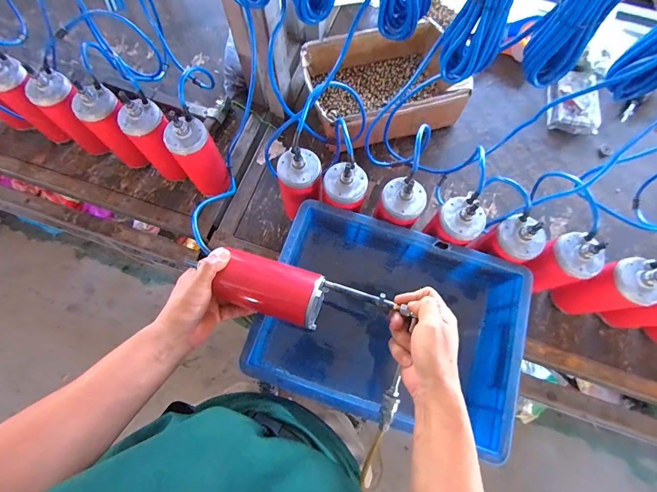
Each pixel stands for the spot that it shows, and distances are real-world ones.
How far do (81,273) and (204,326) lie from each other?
1338 mm

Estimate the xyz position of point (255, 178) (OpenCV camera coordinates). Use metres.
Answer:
(-0.164, -0.151, 0.735)

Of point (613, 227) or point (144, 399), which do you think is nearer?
point (144, 399)

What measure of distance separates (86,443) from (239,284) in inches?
9.36

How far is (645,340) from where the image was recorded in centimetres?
64.1

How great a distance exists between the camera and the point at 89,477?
251 millimetres

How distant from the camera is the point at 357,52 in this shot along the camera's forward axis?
2.581ft

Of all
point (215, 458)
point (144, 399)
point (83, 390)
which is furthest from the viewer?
point (144, 399)

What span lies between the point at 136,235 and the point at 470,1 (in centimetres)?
71.3

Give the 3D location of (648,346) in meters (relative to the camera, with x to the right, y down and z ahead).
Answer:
(0.624, 0.195, 0.639)

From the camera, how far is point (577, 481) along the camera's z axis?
1253 mm

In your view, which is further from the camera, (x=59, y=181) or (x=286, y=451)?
(x=59, y=181)

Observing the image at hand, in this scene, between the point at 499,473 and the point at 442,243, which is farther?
the point at 499,473

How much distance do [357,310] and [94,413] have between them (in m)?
0.455

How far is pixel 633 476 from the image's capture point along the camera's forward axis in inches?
51.03

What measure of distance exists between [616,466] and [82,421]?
1824 mm

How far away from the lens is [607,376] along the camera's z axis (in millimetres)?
614

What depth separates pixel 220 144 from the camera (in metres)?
0.783

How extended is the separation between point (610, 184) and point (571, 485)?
47.18 inches

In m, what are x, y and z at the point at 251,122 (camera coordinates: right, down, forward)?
(-0.183, -0.296, 0.784)

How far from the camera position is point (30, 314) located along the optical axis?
1.379 meters

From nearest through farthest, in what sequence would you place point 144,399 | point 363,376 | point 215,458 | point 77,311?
point 215,458, point 144,399, point 363,376, point 77,311

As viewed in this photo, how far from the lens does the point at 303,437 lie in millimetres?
438
